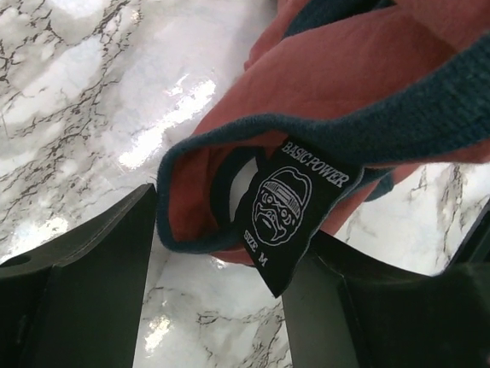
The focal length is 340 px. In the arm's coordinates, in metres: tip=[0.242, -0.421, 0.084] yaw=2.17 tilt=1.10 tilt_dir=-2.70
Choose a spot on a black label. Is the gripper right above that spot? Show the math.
Black label: pixel (294, 190)
Spot straight below the gripper: (185, 217)
Error right in the image: about 0.015 m
Error up in the image: about 0.003 m
Image right, in the arm's axes = (cos(yaw), sin(yaw)) = (cos(2.17), sin(2.17)) = (-0.564, 0.826)
Image up, in the arm's axes = (-sin(yaw), cos(yaw)) = (-0.826, -0.564)
Move = error right * image right + error up * image up = 0.015 * (-0.564, 0.826) + 0.003 * (-0.826, -0.564) = (-0.011, 0.011) m
New position = tip + move = (0.242, -0.421) + (-0.011, 0.011) = (0.231, -0.410) m
Distance to move = sqrt((-0.011)^2 + 0.011^2) = 0.016 m
Lined up (within 0.02 m)? 0.016 < 0.02, so yes
